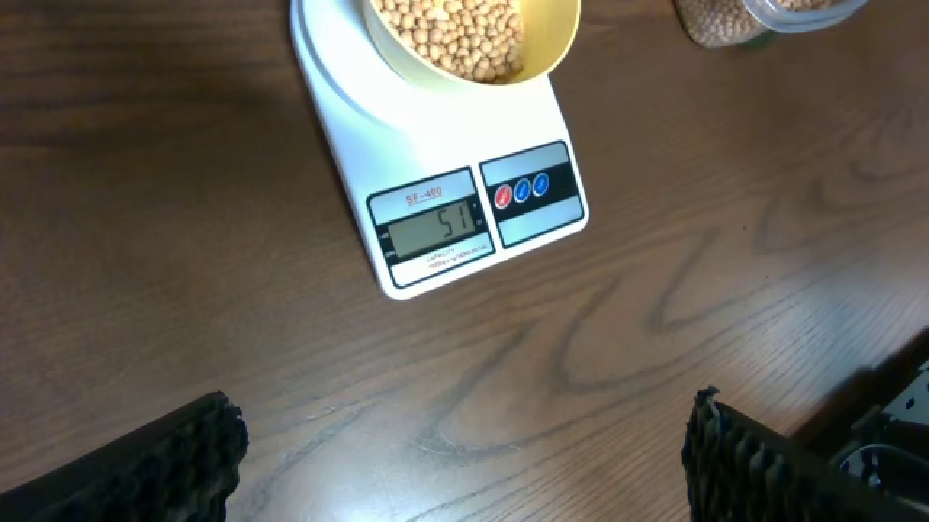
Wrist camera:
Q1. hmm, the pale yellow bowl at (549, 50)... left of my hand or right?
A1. Right.

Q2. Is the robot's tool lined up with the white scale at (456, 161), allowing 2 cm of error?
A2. Yep.

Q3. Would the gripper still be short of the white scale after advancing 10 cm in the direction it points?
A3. Yep.

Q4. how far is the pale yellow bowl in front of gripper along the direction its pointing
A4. 21.3 cm.

